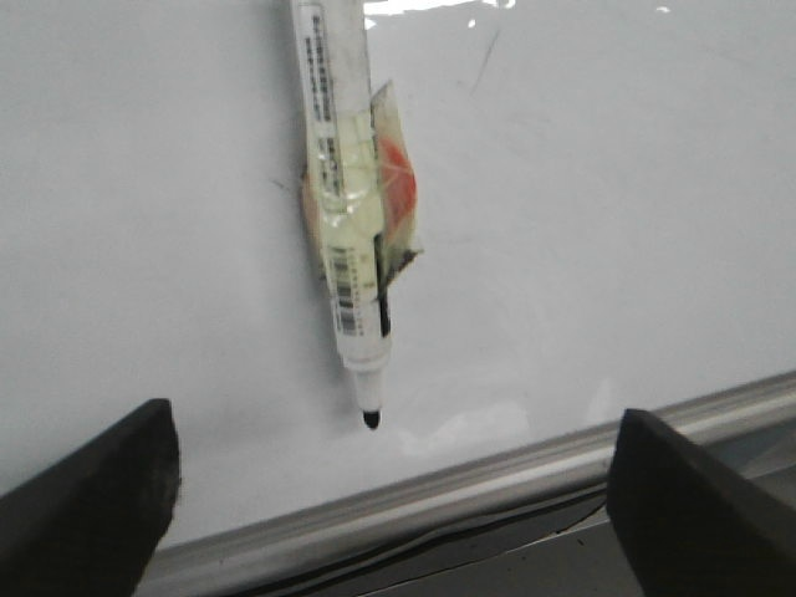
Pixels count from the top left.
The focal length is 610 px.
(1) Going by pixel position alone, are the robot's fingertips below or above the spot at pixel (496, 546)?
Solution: above
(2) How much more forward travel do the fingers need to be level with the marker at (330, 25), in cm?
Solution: 4 cm
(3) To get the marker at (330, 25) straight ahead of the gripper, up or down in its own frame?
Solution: up
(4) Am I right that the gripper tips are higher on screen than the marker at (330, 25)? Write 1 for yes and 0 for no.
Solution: 0
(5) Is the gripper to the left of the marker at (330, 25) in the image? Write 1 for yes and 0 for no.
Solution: 0
